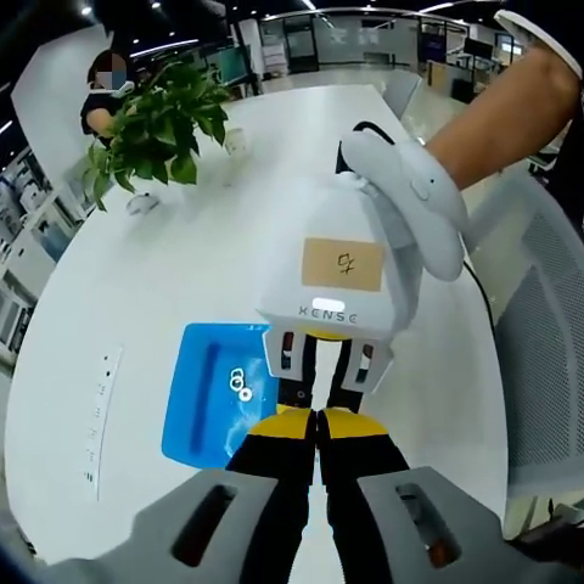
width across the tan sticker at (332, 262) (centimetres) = 1.5
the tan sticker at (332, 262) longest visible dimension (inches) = 1.0
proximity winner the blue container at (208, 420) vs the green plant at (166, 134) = blue container
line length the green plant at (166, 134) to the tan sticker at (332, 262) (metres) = 0.466
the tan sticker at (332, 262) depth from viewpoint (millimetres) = 82
